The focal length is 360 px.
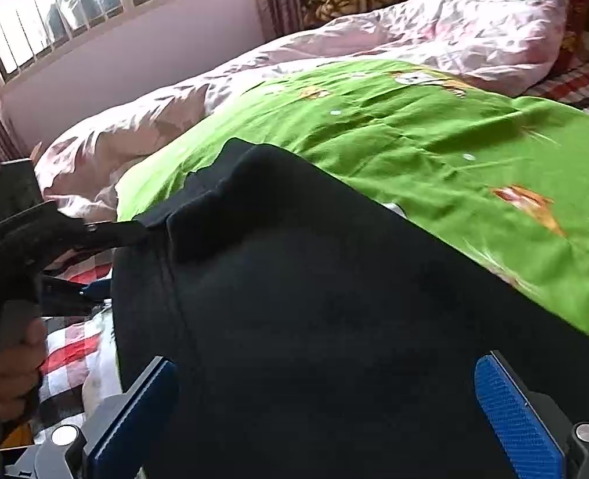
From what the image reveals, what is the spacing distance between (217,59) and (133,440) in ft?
6.939

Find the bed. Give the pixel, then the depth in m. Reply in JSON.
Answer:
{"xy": [443, 20], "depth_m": 0.997}

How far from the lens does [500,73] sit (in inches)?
27.19

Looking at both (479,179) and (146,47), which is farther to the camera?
(146,47)

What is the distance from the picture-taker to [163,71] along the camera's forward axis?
68.55 inches

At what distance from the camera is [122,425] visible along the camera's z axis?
0.240 feet

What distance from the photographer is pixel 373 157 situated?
30.8cm

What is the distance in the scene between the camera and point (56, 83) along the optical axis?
4.839 feet

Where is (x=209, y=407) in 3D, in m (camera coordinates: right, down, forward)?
(-0.045, 0.085, 0.166)

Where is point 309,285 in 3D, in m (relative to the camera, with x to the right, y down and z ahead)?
(0.008, 0.027, 0.206)

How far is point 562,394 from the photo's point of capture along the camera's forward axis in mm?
117

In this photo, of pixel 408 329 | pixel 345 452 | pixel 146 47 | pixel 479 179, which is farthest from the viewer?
pixel 146 47

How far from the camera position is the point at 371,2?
61.96 inches

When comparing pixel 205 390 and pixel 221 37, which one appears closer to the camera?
pixel 205 390

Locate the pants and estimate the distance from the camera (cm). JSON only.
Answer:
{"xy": [356, 368], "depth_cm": 16.3}

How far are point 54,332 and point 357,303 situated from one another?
22.03 inches

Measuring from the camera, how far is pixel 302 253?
0.730 feet

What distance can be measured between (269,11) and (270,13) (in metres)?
0.016

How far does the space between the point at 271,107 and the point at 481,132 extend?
0.242 meters
